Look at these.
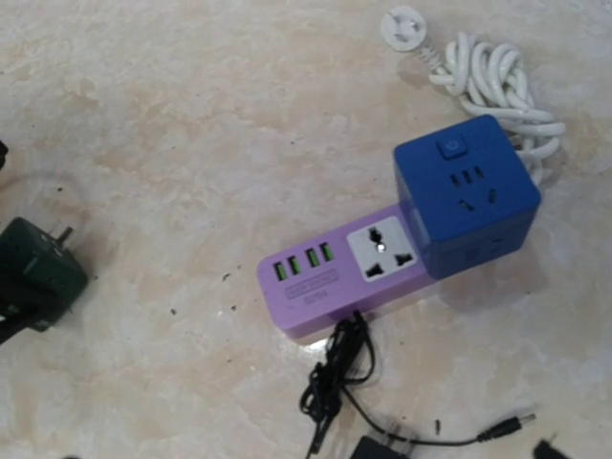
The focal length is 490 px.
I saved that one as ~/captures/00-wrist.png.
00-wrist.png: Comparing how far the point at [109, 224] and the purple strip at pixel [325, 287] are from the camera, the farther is the point at [109, 224].
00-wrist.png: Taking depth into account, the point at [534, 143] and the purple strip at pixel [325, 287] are 16.8 cm apart.
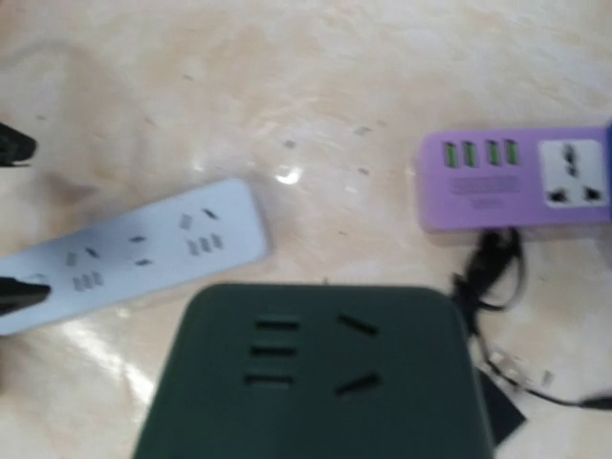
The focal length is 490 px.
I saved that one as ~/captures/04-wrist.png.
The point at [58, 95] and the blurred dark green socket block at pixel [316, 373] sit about 29.1 cm from each other.
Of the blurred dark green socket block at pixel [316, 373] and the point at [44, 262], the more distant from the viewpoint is the point at [44, 262].
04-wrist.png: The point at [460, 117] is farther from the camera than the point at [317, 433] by 19.9 cm.
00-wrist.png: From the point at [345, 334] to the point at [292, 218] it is 9.6 cm.
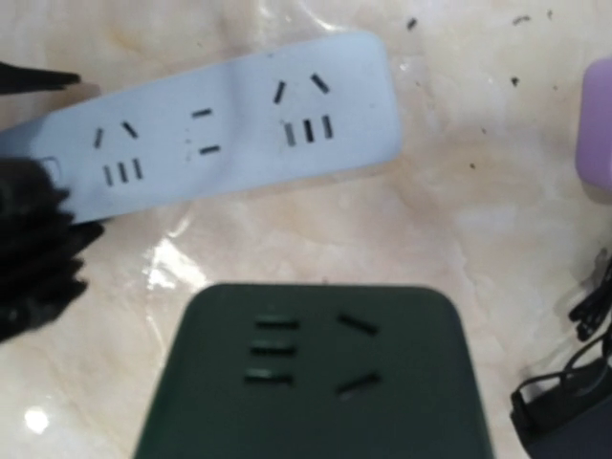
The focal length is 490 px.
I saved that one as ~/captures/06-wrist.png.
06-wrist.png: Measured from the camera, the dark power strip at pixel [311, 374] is 7.4 cm away.
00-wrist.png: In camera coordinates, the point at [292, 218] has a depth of 34.7 cm.
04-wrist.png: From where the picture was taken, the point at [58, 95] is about 29.2 cm away.
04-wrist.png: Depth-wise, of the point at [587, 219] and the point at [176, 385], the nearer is the point at [176, 385].
